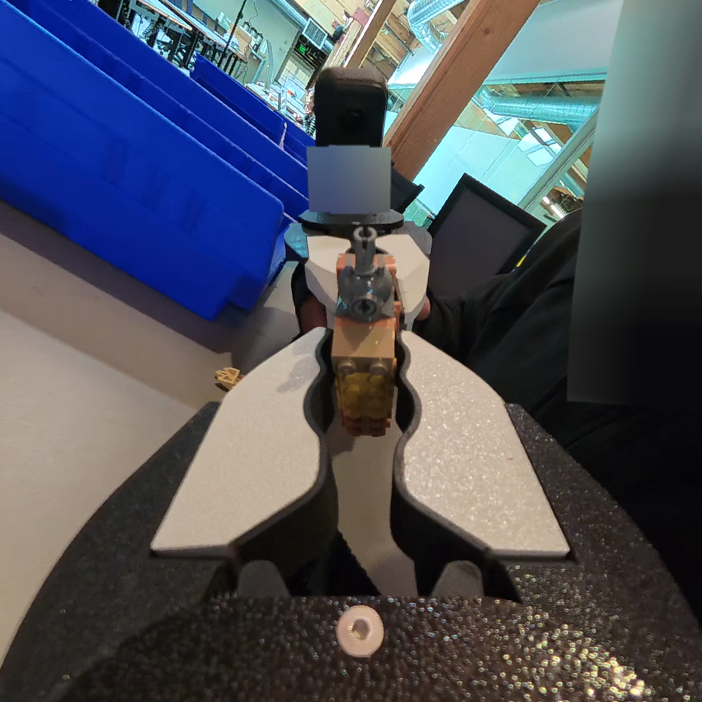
[INFO] distance camera to the point at (5,48): 8 inches
[INFO] distance camera to the point at (88,648): 2 inches
[INFO] distance camera to the point at (418,30): 203 inches
[INFO] distance camera to the point at (7,326): 7 inches
[INFO] distance camera to the point at (321,285): 8 inches
